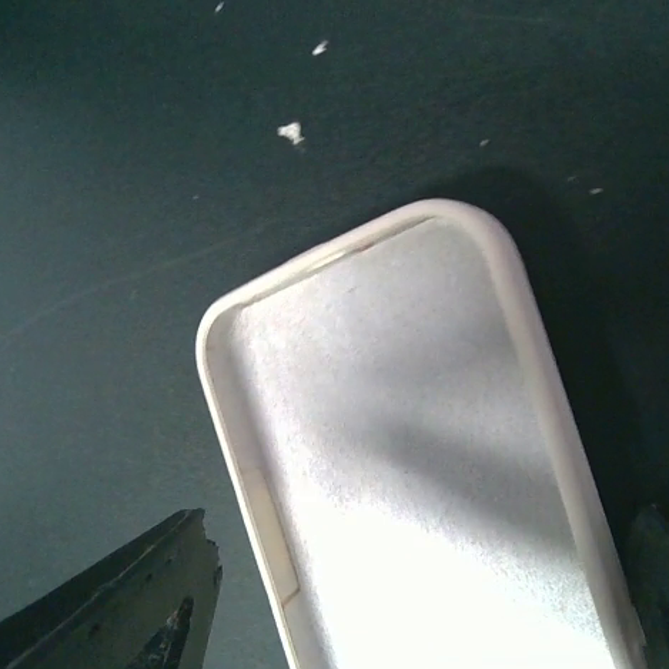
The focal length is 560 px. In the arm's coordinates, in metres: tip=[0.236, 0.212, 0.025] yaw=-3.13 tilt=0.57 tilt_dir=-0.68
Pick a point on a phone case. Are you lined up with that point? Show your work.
Phone case: at (414, 472)
Where the gripper would land: (459, 506)
Error right in the image ≈ -0.010 m
Error up in the image ≈ 0.005 m
Image right, in the arm's axes = (cos(yaw), sin(yaw)) = (cos(-3.13), sin(-3.13)) = (-1.000, -0.012)
Image up, in the arm's axes = (-sin(yaw), cos(yaw)) = (0.012, -1.000)
Move = error right · image right + error up · image up = -0.010 · (-1.000, -0.012) + 0.005 · (0.012, -1.000) = (0.010, -0.005) m
Target = tip + move = (0.236, 0.212) + (0.010, -0.005) = (0.246, 0.207) m
Distance to move = √(0.010² + (-0.005)²) = 0.011 m
Lined up (within 0.02 m)? 0.011 < 0.02, so yes
